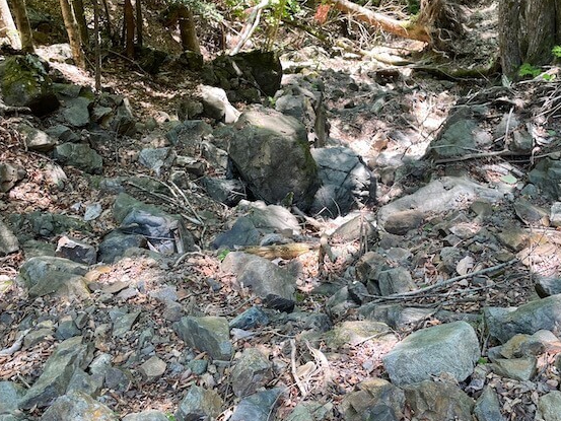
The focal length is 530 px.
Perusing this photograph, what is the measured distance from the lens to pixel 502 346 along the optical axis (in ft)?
8.68

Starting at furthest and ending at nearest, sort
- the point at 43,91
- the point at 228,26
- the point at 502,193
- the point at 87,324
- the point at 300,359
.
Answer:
the point at 228,26, the point at 43,91, the point at 502,193, the point at 87,324, the point at 300,359

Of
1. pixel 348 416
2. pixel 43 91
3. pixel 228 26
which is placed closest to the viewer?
pixel 348 416

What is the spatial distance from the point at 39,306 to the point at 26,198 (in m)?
2.11

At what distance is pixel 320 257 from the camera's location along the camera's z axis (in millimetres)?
4227

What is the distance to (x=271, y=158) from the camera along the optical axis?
568 cm

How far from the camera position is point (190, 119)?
26.2 feet

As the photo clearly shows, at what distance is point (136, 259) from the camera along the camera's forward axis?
417cm

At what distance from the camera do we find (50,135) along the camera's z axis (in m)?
6.13

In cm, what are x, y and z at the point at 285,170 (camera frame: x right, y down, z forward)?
(6, -43, 568)

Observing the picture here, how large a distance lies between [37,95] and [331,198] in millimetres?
3562

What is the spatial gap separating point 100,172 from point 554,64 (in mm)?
5905

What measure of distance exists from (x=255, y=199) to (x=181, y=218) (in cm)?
112

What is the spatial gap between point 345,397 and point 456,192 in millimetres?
3127

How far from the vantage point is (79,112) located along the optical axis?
262 inches

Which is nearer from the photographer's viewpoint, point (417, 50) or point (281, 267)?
point (281, 267)

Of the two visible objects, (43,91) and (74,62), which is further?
(74,62)

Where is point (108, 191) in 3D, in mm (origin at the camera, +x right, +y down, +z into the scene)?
(-1808, -211, 5671)

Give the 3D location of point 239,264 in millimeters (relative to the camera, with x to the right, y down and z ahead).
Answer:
(-290, 387, 3890)

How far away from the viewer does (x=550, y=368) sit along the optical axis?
2.43m

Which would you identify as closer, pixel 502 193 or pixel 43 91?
pixel 502 193

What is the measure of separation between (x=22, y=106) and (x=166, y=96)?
2776 mm

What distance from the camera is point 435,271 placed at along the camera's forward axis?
3811mm
